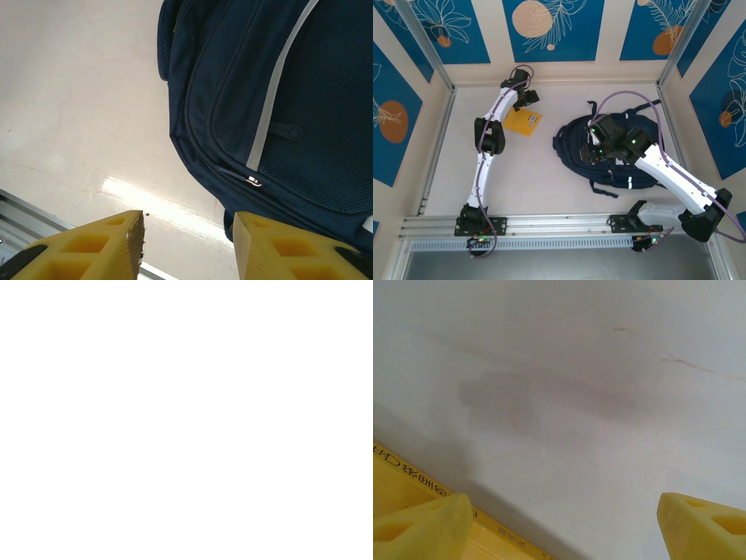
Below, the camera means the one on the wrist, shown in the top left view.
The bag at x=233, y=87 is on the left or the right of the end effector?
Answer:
right
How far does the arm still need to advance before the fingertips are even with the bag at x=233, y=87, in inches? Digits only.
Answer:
5.1
